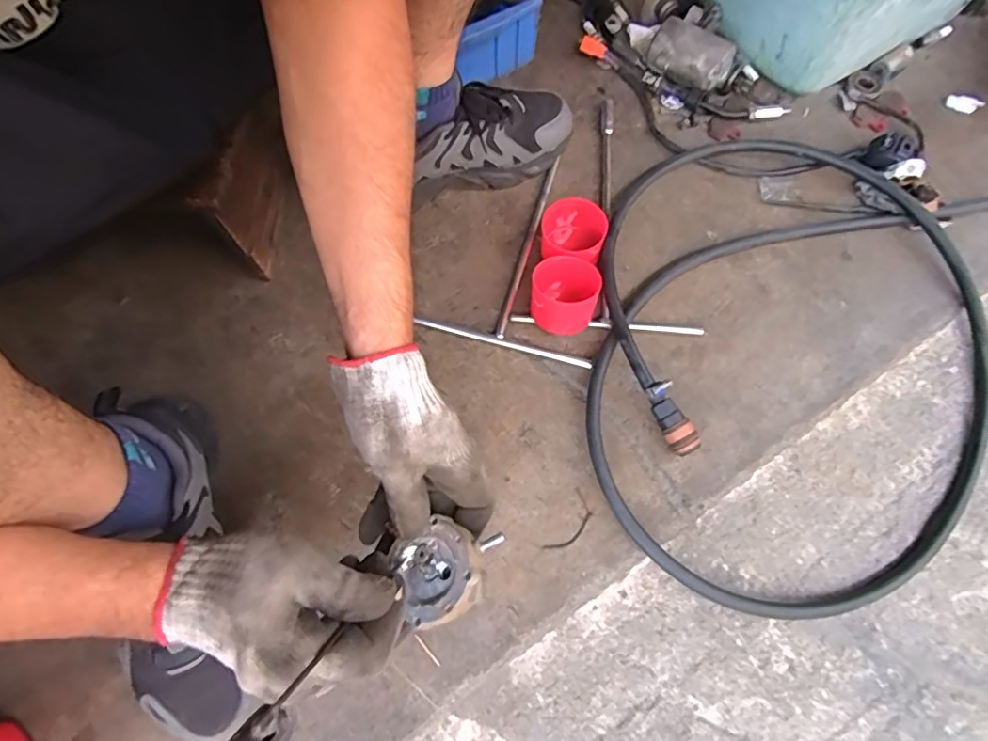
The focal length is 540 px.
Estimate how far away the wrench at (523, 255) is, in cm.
59.0
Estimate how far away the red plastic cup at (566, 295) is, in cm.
53.1
